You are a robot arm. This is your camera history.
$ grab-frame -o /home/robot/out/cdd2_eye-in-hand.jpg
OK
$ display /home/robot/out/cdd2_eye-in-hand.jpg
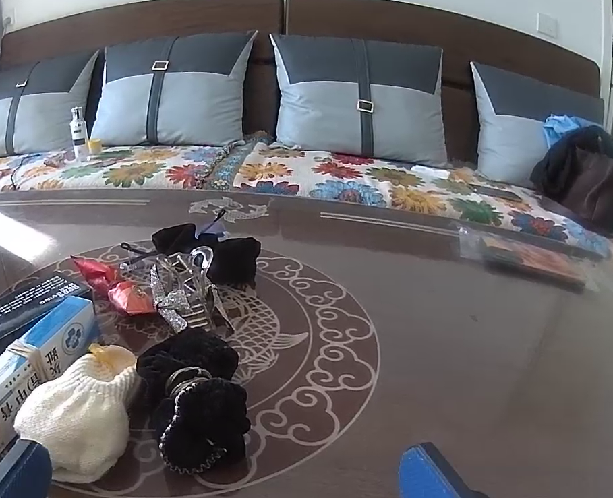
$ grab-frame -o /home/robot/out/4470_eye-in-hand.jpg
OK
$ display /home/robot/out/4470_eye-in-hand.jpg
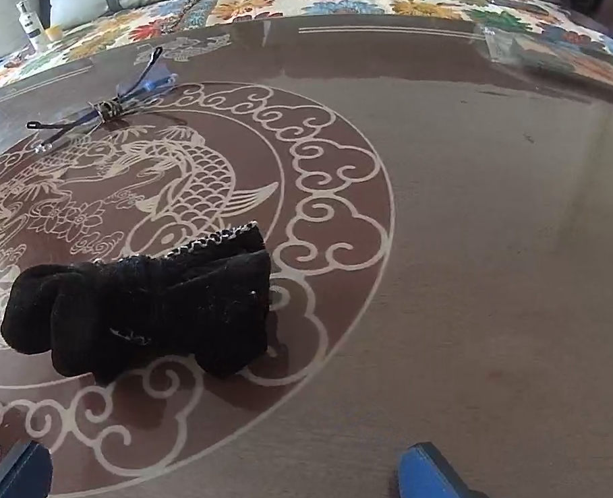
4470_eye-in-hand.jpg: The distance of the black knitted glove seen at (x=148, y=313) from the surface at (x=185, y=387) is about 32mm.
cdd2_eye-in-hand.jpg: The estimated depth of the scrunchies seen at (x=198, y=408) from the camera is 197mm.
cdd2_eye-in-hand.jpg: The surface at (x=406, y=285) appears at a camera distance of 422mm.
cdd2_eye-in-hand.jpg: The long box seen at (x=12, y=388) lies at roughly 191mm from the camera.
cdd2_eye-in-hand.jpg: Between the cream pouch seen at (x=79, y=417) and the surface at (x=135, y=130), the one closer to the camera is the cream pouch seen at (x=79, y=417).
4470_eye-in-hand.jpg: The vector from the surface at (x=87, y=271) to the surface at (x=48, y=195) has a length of 154mm.
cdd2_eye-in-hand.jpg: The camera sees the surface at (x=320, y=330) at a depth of 337mm.
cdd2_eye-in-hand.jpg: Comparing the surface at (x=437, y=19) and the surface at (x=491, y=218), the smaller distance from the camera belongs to the surface at (x=491, y=218).
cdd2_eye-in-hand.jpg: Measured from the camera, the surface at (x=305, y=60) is 1278mm away.
